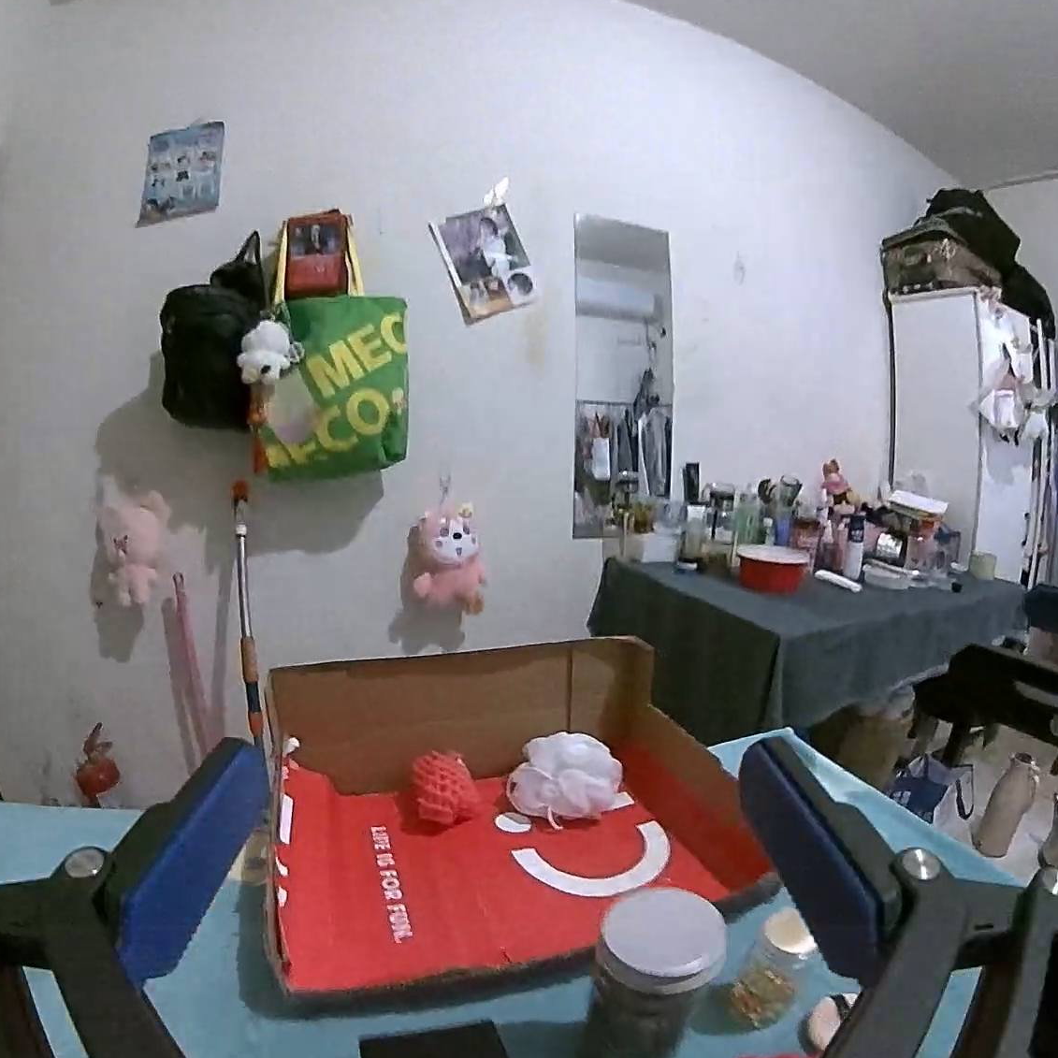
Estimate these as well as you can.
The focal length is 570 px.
How much jaw opening does the red knitted ball @ (444, 788) require in inches? -> I'd put it at 2.0 inches.
Estimate, in the real 3D scene, the distance from the dark cloth @ (746, 661) to the green bag @ (336, 416). In inches, please. -> Estimated: 35.0 inches.
Compare the depth of the red knitted ball @ (444, 788) and the pink plush toy @ (133, 530); which is closer to the camera? -> The red knitted ball sits closer.
please estimate depth for the dark cloth @ (746, 661)
In inches, please. -> Approximately 37.2 inches.
